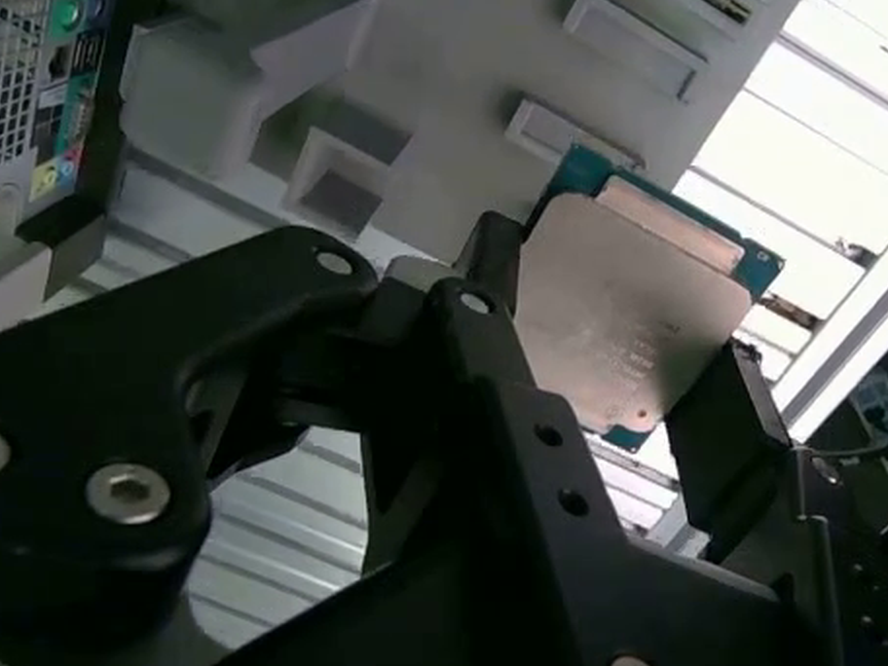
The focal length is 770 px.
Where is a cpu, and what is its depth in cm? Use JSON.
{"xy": [626, 320], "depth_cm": 14.3}
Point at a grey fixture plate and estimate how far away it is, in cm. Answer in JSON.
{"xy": [446, 2], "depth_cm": 29.9}
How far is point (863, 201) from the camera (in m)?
0.340
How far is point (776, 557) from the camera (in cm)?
10.2
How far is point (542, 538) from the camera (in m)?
0.070
